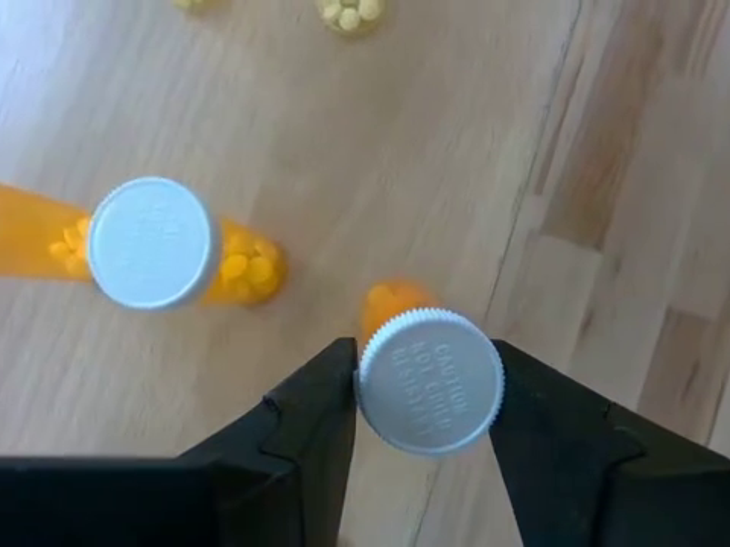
the white cap grasp width (inches): 1.1
